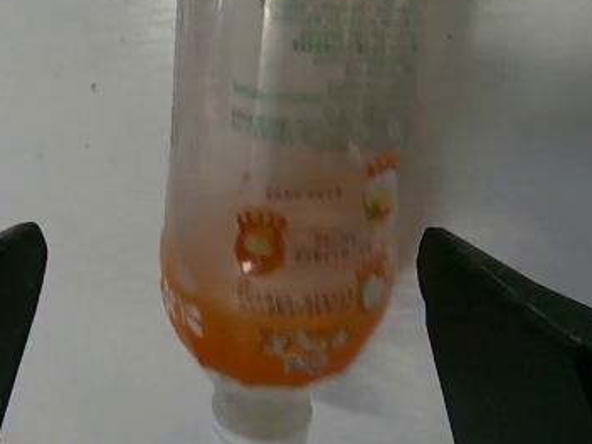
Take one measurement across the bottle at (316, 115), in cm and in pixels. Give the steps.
Real size ≈ 5.6 cm
Opposite edges: (174, 109), (413, 120)
Apparent size = sqrt((413 - 174)^2 + (120 - 109)^2) = 239 px
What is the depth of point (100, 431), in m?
0.283
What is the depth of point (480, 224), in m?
0.188
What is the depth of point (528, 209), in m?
0.181
